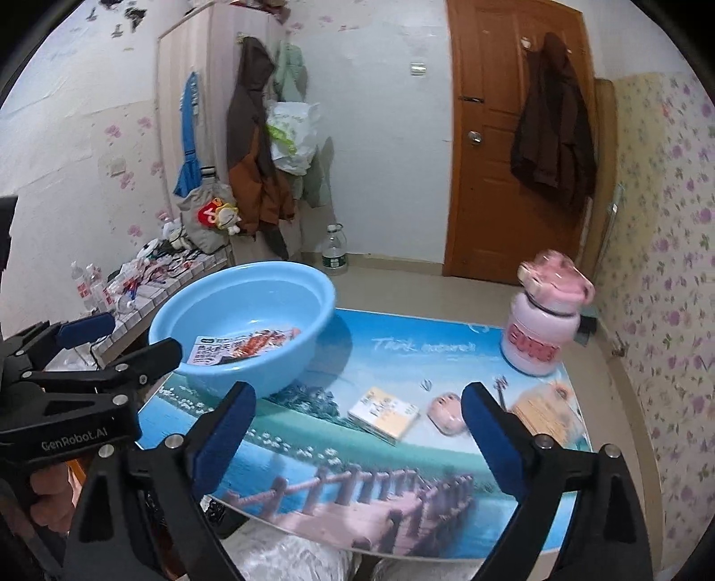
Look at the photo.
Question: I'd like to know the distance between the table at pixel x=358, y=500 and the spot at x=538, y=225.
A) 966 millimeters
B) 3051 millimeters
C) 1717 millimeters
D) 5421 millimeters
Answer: C

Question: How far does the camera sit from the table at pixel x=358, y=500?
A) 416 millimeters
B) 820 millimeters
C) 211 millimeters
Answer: C

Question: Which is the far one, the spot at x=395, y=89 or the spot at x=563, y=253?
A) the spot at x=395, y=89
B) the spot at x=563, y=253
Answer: B

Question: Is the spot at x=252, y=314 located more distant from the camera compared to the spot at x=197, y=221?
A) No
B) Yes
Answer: A

